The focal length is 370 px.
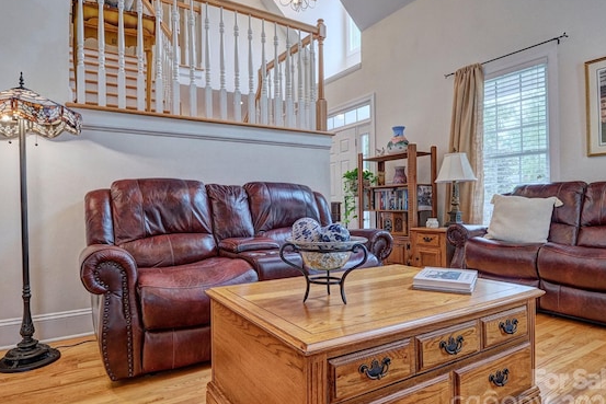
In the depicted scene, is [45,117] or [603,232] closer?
[45,117]

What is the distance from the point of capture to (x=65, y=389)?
1686 mm

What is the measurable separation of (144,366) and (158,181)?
4.03ft

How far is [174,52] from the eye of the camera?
2.92 meters

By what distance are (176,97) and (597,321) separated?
338 centimetres

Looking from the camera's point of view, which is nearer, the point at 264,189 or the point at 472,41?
the point at 264,189

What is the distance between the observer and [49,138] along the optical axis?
7.87ft

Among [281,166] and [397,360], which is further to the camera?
[281,166]

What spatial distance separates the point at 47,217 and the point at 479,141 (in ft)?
13.1

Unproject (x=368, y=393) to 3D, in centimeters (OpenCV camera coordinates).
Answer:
(18, 54, 104)

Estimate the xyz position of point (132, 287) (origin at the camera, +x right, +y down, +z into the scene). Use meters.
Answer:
(-0.81, 0.41, 1.74)

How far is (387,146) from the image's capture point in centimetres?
494

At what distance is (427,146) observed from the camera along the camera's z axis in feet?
15.4

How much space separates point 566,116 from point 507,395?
3019 millimetres

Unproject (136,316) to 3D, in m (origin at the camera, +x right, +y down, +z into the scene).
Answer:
(-0.79, 0.55, 1.74)

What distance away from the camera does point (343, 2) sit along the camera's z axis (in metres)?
5.43

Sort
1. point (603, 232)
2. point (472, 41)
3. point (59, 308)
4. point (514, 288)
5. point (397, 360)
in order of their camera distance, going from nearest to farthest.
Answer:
point (397, 360), point (514, 288), point (59, 308), point (603, 232), point (472, 41)

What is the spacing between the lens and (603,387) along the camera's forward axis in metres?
1.70

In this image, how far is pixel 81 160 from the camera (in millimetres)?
2522

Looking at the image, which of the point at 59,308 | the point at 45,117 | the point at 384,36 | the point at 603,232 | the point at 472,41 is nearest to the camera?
the point at 45,117

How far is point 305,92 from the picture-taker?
11.9ft

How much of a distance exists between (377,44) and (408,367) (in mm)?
5136

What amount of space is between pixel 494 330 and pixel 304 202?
189 centimetres
